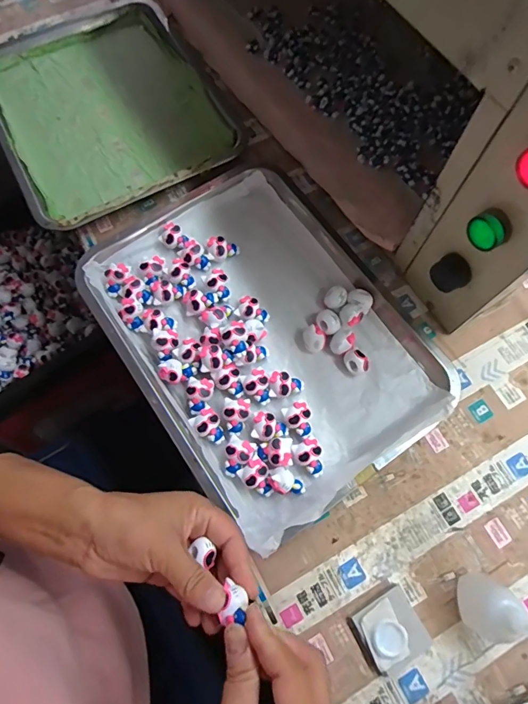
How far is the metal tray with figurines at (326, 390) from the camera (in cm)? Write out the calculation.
Endpoints: (138, 226), (347, 491)
Actual span ≈ 34.5 cm
Span in pixels = √((347 − 138)² + (491 − 226)²) = 337 px
Focal length ≈ 420 px
Distance from the camera = focal length × actual span / span in pixels = 420 × 34.5 / 337 = 43.0 cm
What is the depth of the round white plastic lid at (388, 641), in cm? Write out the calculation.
Endpoints: (390, 619), (390, 659)
Actual span ≈ 3.3 cm
Span in pixels = 659 − 619 = 40 px
Distance from the camera = focal length × actual span / span in pixels = 420 × 3.3 / 40 = 34.6 cm
